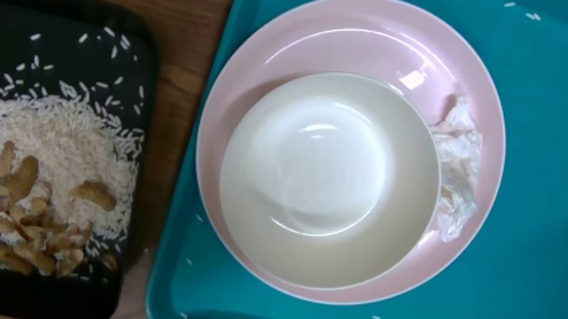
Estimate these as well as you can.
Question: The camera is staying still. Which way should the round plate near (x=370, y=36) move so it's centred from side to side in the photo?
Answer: left

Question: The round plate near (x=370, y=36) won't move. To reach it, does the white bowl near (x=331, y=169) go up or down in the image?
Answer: up

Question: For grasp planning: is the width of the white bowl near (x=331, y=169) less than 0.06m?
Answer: no

